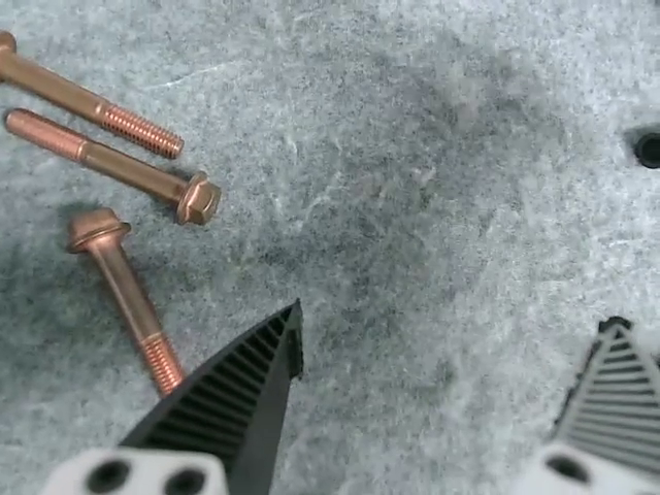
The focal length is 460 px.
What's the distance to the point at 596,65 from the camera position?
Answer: About 23.9 cm.
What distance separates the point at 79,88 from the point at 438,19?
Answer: About 15.9 cm.
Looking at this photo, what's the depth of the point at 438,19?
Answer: About 22.0 cm.
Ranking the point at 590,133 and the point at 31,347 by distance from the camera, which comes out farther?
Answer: The point at 590,133.
